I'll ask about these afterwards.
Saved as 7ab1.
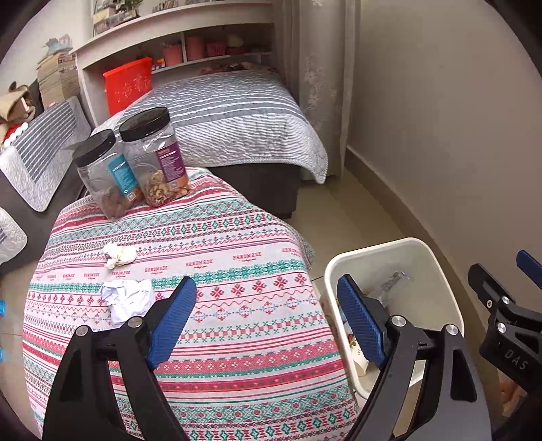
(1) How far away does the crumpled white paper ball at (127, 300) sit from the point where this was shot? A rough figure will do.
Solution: 187 mm
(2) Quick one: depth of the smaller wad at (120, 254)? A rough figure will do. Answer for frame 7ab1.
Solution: 270 mm
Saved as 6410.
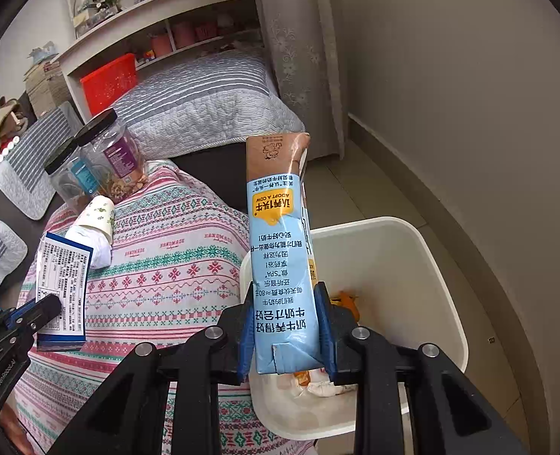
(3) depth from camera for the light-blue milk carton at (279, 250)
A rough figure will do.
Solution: 96 mm
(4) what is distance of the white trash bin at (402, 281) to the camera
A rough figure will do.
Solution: 292 mm
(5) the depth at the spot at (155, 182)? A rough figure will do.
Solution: 374 mm
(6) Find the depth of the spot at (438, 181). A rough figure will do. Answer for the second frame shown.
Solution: 491 mm
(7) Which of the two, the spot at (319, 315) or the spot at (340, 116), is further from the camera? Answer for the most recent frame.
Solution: The spot at (340, 116)
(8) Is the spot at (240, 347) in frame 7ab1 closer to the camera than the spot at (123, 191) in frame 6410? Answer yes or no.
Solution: Yes
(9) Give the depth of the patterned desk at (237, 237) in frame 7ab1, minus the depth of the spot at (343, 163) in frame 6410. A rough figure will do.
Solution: -439 mm
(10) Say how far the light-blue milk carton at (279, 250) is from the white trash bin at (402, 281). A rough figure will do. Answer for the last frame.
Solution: 270 mm
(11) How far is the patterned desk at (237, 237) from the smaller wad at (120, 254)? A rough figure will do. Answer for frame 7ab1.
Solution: 194 mm
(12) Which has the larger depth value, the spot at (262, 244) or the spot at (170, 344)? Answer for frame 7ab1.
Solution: The spot at (262, 244)
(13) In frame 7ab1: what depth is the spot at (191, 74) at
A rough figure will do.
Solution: 949 mm
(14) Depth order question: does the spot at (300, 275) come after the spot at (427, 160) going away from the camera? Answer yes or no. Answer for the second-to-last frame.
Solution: No
